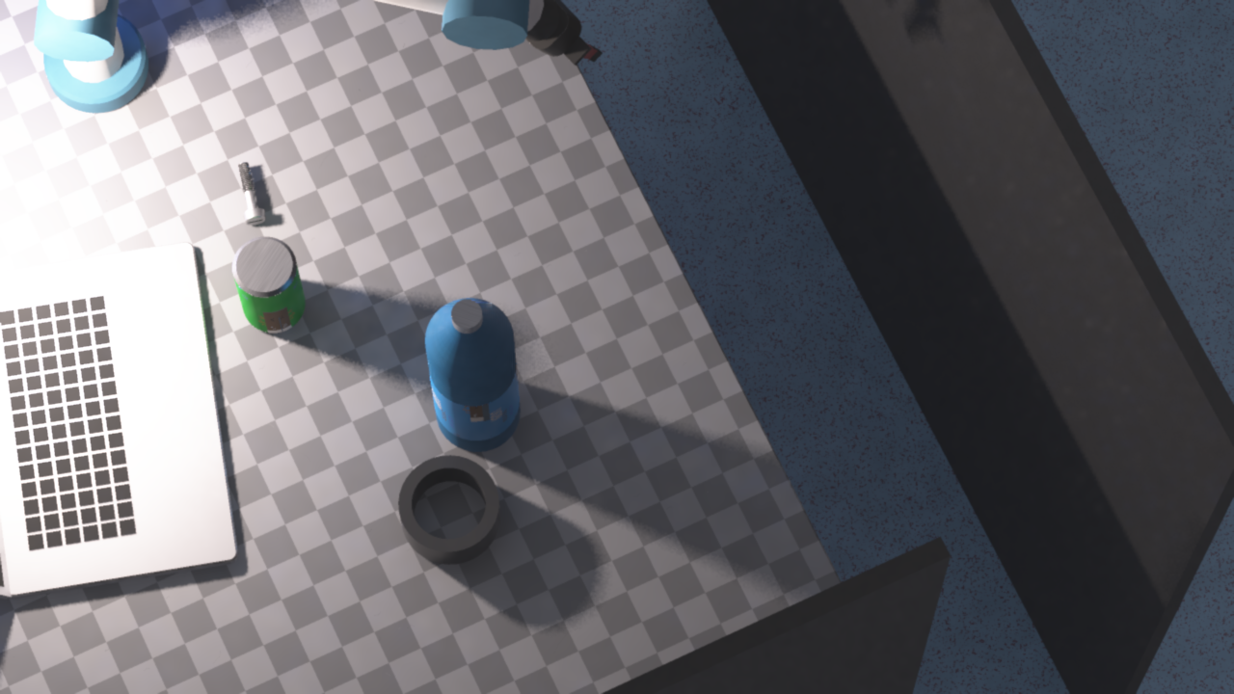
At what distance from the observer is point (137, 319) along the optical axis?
4.203 metres

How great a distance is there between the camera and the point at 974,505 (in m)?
4.973

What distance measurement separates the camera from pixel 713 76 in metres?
5.176

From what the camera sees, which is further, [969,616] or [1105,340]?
[969,616]

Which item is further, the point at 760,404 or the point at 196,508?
the point at 760,404

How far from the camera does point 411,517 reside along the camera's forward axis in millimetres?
4096

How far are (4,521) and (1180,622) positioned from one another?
5.113ft

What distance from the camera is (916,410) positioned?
5.030 m

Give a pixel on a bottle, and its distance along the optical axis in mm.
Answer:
[473,374], 3941 mm

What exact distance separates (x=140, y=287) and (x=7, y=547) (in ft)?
1.014

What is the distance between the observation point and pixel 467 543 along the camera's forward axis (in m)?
4.087

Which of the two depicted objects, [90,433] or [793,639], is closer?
[793,639]

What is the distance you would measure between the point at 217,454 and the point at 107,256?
25.0 cm

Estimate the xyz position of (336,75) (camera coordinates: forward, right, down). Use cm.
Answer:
(430.4, -30.0, -29.1)

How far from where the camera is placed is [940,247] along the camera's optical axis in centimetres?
454.7

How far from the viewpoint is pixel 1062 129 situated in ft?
12.661

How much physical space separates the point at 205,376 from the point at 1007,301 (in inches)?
34.33

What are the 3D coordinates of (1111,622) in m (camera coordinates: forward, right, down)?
(4.539, 0.558, 0.311)
